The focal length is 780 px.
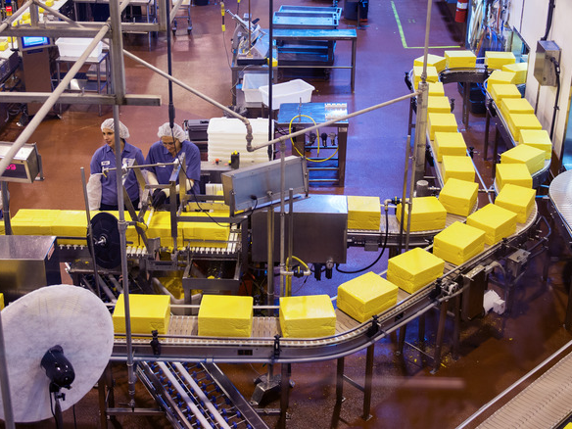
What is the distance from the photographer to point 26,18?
44.7 feet

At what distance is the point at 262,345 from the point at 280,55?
30.6 ft

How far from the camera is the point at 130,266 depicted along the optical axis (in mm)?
6979

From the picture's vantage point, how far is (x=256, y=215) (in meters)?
6.74

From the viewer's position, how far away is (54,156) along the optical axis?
11.1 meters

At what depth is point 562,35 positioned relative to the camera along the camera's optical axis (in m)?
9.95

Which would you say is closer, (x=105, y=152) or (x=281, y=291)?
(x=281, y=291)

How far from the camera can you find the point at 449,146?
8537 millimetres

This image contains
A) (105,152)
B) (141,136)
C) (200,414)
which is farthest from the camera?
(141,136)

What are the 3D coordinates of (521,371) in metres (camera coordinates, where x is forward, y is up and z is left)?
(6.99, -1.41, -2.11)

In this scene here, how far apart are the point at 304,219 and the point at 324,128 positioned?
5.11 m

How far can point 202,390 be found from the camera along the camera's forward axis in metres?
6.34

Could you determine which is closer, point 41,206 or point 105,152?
point 105,152

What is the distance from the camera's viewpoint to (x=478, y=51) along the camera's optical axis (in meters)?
14.2

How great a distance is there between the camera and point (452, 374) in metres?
6.96

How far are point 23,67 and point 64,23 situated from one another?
26.4 ft

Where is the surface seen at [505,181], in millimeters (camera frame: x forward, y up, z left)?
(7975, 335, -2246)

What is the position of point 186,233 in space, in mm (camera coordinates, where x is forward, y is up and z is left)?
(6912, -168, 874)

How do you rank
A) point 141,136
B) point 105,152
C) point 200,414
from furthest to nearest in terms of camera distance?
point 141,136 → point 105,152 → point 200,414

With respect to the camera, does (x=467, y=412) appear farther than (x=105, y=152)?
No

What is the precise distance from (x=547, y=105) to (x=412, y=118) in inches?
74.3

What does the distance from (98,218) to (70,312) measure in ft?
9.54

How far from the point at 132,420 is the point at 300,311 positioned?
1.78 metres
